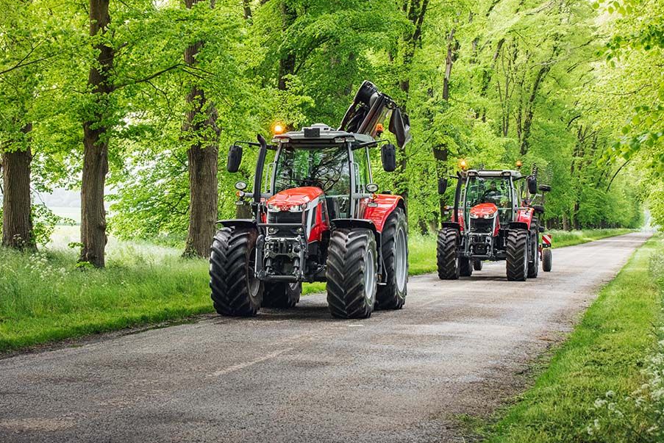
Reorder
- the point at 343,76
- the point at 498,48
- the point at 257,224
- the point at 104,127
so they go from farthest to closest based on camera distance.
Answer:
the point at 498,48, the point at 343,76, the point at 104,127, the point at 257,224

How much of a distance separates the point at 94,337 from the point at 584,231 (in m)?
70.3

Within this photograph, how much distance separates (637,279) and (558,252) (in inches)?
805

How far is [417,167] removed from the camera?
109ft

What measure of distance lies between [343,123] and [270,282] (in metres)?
4.18

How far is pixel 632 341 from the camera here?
8.95 m

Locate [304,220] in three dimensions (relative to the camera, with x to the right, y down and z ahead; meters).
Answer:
(-0.43, -0.02, 11.83)

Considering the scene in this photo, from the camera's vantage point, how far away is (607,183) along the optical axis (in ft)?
250

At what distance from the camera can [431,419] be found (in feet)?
19.5

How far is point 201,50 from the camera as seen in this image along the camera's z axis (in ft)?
52.1

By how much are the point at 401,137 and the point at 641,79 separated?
21.1ft

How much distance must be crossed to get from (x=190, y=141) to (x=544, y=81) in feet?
122

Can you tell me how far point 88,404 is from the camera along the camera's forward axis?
626 cm

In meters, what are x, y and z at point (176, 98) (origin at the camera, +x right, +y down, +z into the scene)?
(-3.56, -2.80, 17.58)

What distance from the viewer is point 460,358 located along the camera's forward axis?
858 cm

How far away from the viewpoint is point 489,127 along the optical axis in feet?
140

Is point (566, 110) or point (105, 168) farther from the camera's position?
point (566, 110)

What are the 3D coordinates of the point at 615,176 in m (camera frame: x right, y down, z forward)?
(28.00, -4.44, 75.96)

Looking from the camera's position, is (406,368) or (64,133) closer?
(406,368)

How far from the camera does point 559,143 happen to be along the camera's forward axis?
168 ft

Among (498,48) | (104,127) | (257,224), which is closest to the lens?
(257,224)

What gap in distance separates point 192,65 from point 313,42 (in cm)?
905
